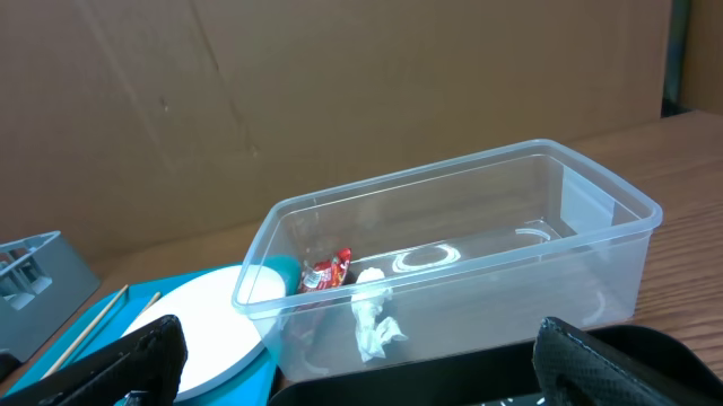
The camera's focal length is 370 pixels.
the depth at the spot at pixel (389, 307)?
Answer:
Approx. 268 millimeters.
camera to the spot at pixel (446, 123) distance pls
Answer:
Approx. 588 millimeters.
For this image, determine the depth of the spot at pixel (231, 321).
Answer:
Approx. 404 millimeters.
